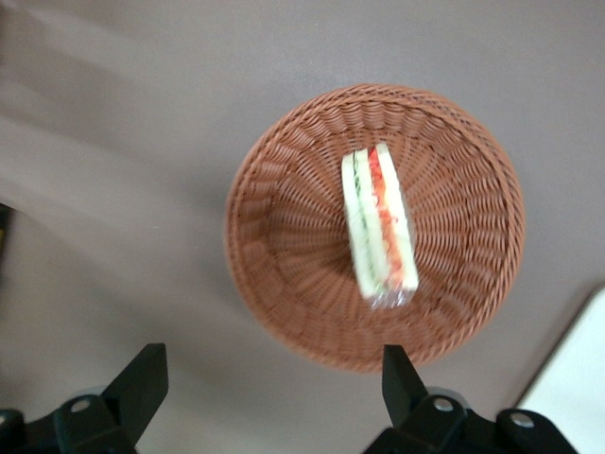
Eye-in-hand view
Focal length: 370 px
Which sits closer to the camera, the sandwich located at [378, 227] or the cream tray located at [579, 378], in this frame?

The sandwich.

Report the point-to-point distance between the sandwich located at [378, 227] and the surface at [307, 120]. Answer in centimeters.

12.2 centimetres.

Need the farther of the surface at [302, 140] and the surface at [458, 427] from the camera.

The surface at [302, 140].

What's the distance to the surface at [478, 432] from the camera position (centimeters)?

9.9 centimetres.

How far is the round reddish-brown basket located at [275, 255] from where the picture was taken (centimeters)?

41.6 centimetres.

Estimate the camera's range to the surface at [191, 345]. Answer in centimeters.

46.5 centimetres.

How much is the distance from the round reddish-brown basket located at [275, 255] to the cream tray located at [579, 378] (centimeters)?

38.7 centimetres.

